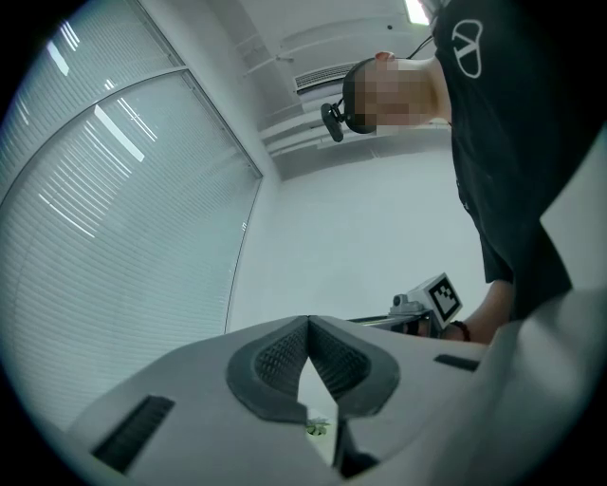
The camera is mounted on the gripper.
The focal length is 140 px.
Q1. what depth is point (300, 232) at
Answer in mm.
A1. Approx. 1125 mm.

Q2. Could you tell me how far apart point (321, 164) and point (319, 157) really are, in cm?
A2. Approx. 17.3 cm.

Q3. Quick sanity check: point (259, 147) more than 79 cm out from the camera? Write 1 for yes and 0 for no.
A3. 1

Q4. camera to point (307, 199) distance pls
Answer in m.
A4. Approx. 1.254 m.

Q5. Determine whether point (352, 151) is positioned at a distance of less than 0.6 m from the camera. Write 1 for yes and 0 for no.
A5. 0

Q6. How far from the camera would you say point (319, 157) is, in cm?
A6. Approx. 150.1 cm.

